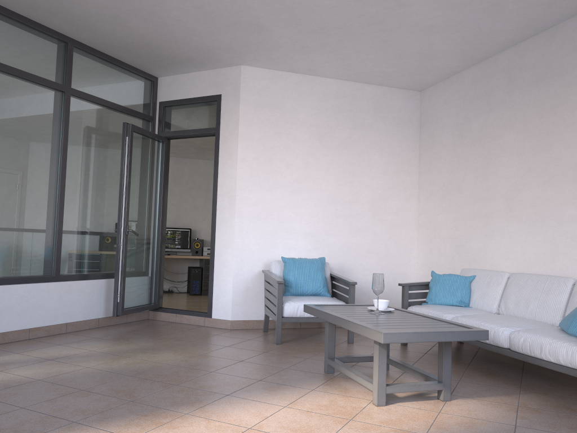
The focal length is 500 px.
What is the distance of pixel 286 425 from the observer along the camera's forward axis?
8.51 ft

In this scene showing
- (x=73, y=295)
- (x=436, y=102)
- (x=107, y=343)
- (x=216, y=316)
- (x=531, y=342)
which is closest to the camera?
(x=531, y=342)

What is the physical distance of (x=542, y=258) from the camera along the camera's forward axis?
4.31 m

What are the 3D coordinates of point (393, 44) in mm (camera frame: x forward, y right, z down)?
(4834, 1017, -1660)

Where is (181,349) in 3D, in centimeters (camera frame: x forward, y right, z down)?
(433, -93, 115)

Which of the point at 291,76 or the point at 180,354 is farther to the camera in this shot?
the point at 291,76

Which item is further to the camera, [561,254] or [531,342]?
[561,254]

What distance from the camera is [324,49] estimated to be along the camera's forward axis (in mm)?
5021

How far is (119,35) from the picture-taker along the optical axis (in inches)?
190

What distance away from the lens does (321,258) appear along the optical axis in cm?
536

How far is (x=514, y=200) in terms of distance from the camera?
4.66 m

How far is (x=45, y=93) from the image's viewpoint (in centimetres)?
472

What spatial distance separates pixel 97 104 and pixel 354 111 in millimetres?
2881

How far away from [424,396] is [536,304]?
1413 mm

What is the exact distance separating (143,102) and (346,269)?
10.1 ft

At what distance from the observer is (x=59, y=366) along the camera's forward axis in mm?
3625

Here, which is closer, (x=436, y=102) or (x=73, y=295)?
(x=73, y=295)

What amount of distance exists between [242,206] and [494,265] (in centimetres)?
265

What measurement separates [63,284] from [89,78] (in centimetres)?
211

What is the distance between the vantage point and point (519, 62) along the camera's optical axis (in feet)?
15.4

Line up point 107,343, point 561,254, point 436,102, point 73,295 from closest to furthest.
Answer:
point 561,254, point 107,343, point 73,295, point 436,102

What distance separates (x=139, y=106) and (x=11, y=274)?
7.83ft

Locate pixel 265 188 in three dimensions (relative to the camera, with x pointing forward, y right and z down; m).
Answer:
(5.56, -0.26, -0.32)
